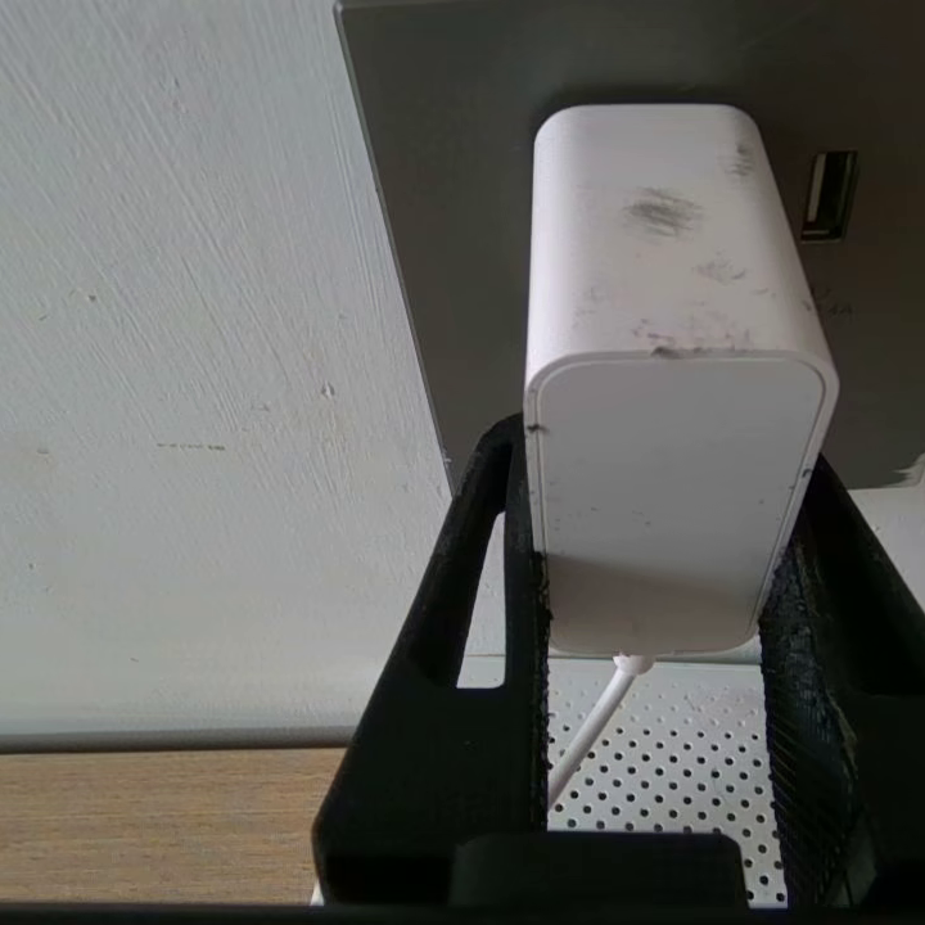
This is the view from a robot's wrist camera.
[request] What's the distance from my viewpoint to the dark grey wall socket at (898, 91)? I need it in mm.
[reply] 108 mm
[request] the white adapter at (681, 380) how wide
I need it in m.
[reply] 0.031 m
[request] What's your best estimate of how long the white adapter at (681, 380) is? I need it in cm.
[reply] 7.4 cm
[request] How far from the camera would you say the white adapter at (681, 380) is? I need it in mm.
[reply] 82 mm
